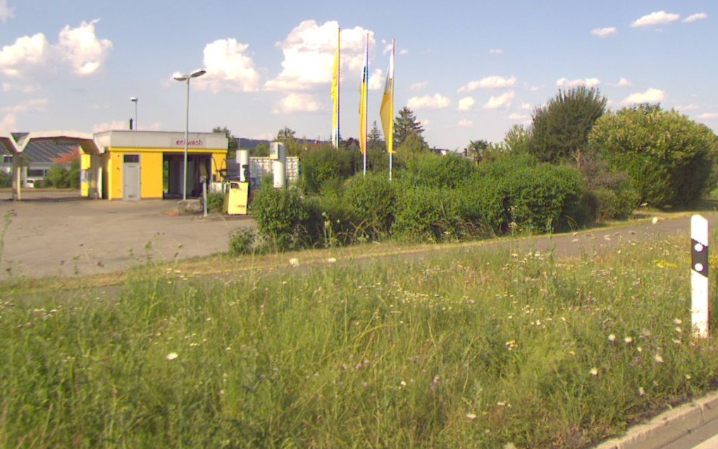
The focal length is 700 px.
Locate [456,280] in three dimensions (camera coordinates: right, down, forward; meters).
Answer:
(1.03, 0.56, 7.42)

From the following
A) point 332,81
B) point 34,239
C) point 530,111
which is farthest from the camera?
point 530,111

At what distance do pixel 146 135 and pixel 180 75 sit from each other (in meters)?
16.8

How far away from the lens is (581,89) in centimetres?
5975

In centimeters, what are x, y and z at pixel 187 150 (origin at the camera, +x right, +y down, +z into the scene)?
(-1168, -488, 4757)

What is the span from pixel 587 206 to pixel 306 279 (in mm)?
15019

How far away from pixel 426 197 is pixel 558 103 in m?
48.6

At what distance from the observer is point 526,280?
276 inches

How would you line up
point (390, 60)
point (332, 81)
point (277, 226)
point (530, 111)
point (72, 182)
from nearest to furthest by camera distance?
point (277, 226), point (332, 81), point (390, 60), point (72, 182), point (530, 111)

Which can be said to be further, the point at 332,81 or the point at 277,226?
the point at 332,81

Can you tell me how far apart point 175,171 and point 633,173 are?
41073 millimetres

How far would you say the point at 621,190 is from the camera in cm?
2328

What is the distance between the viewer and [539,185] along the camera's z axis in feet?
57.5

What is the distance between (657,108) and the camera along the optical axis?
95.0 feet

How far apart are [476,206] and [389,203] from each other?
2.42m

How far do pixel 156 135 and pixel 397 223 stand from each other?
3424cm

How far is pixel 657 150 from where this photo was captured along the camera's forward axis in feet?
86.3

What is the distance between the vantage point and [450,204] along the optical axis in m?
15.9

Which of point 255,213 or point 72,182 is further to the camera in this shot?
point 72,182

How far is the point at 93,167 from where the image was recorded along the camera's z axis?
153 feet

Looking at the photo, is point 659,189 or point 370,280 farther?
point 659,189

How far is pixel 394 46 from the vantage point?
39.6m

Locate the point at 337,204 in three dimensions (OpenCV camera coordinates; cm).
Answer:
(-46, -43, 1522)
